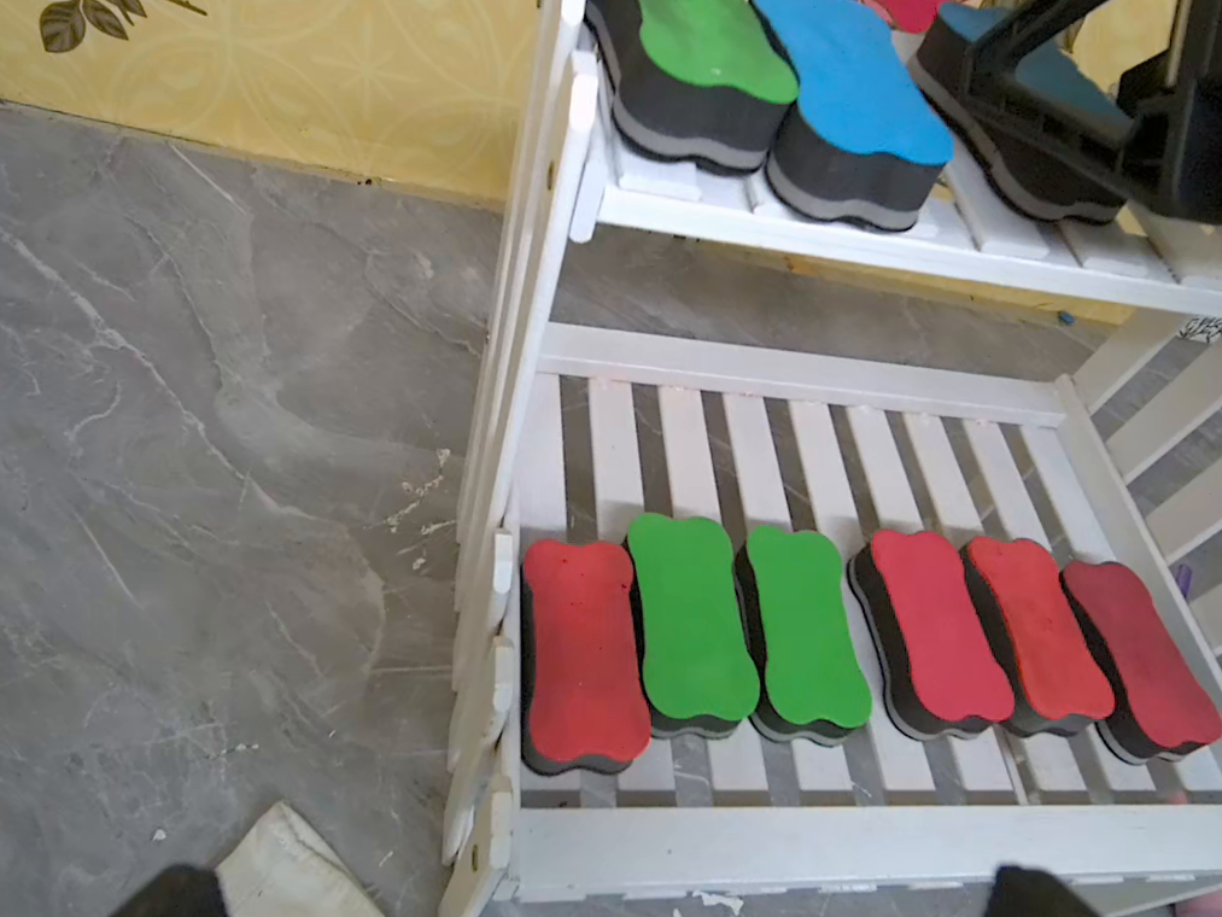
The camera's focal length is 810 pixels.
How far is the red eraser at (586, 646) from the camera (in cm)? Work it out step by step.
Real size ≈ 6.9 cm
Edges: (586, 544), (586, 767)
Size in pixels = 767 - 544 = 223 px
Distance from the camera = focal length × real size / size in pixels = 810 × 6.9 / 223 = 25.1 cm
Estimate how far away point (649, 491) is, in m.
0.334
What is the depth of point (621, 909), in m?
0.356
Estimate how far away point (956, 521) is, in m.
0.351
